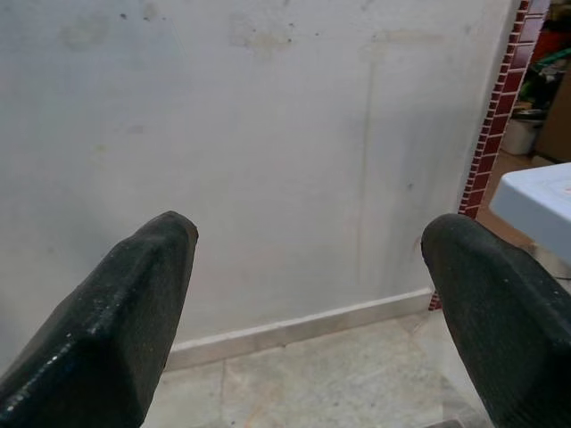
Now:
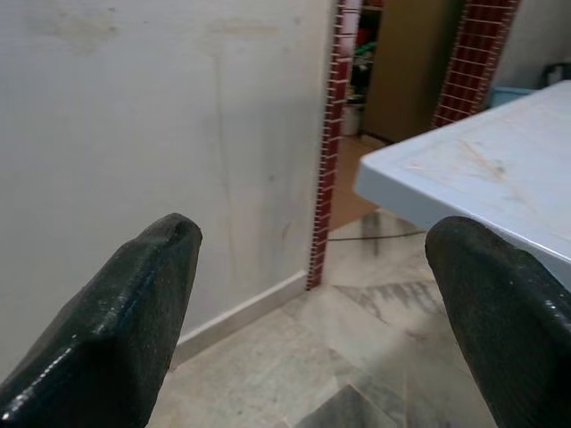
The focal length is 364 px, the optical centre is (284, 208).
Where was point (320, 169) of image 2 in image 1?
[467, 186]
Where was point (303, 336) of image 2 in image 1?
[415, 354]
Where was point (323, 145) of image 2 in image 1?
[474, 161]
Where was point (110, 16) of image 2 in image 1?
[288, 28]
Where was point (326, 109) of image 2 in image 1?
[485, 122]
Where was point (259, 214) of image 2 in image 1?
[391, 220]
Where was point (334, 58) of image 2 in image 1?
[503, 68]
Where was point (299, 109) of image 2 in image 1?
[453, 120]
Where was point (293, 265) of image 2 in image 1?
[418, 280]
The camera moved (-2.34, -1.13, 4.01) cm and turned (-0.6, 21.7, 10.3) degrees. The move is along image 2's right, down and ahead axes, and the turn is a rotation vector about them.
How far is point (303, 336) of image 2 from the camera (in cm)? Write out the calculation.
Same point in image 1: (415, 354)
Lens distortion: small
Corrected for the turn = (415, 354) rotated by (0.6, -21.7, -10.3) degrees = (294, 328)
Shift in x = 294 - 303 = -9 px, too small to triangulate
Depth by eye ≈ 108.4 cm
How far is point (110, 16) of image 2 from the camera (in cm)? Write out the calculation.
Same point in image 1: (288, 28)
Lens distortion: small
Corrected for the turn = (288, 28) rotated by (0.6, -21.7, -10.3) degrees = (107, 22)
Shift in y = 22 - 16 = 6 px, too small to triangulate
Depth by eye ≈ 56.4 cm
